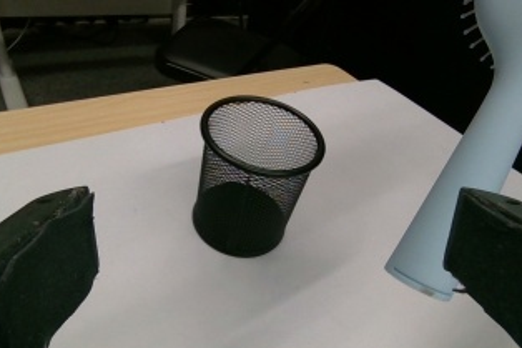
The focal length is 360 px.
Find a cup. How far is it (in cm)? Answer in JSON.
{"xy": [258, 175], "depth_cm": 23.0}
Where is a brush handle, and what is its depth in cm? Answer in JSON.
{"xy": [469, 167], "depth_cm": 15.2}
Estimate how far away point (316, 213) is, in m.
0.352
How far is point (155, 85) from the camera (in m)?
1.666
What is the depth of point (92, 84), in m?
1.574
